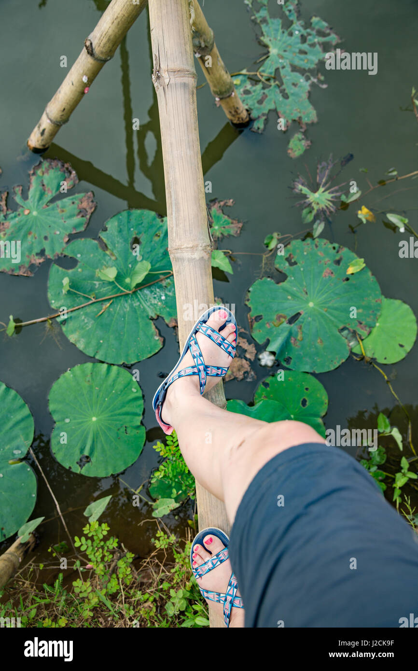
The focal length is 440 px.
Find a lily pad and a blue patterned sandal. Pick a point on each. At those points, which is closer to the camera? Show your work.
Lily pad: at (111, 278), depth ≈ 104.6 cm
Blue patterned sandal: at (198, 360), depth ≈ 74.5 cm
Compare the depths: 74.5 < 104.6
Closer: blue patterned sandal
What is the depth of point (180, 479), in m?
1.013
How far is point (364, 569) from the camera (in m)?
0.370
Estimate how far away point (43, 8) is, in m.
1.283
